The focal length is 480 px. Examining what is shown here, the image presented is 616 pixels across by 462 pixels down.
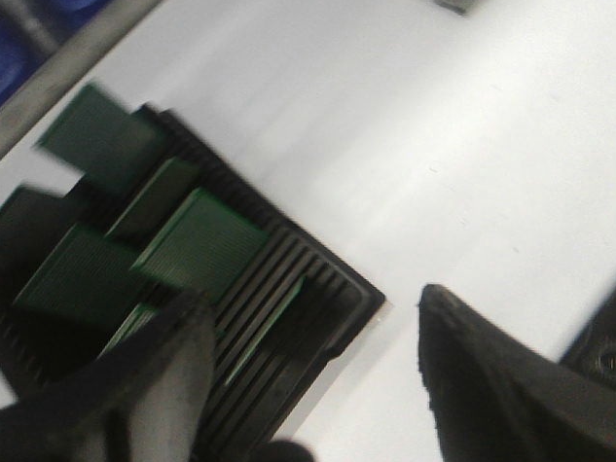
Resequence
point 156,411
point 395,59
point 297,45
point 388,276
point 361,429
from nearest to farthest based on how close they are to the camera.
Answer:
point 156,411
point 361,429
point 388,276
point 395,59
point 297,45

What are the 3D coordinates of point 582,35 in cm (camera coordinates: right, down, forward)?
(21.1, -15.1, 36.6)

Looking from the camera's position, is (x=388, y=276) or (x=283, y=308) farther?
(x=388, y=276)

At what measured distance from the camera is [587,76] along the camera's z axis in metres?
0.35

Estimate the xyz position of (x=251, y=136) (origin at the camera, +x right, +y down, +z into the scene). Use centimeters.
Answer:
(-4.9, -8.1, 41.0)

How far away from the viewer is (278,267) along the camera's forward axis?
33.6 cm

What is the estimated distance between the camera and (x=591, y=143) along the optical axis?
0.34 metres

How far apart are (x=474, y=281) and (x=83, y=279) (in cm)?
26.5

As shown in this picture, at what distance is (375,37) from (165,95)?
7.77 inches

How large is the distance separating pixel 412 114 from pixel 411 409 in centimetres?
22.0

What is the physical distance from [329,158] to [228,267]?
0.408ft

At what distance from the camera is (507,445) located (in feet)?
0.23

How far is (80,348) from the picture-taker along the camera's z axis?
32.9 cm

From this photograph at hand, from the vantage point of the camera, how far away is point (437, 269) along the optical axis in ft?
1.13

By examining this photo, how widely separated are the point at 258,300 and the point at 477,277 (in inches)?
6.01

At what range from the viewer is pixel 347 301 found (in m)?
0.32

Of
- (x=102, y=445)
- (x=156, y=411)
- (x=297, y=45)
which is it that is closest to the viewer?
(x=102, y=445)

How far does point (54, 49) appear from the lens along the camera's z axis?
1.480 ft

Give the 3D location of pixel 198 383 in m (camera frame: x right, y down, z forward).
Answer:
(-0.024, 0.033, 0.106)

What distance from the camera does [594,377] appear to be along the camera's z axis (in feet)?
0.96

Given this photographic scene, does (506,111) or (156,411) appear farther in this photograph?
(506,111)

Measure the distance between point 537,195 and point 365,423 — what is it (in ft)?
0.65

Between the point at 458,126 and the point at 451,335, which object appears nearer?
the point at 451,335
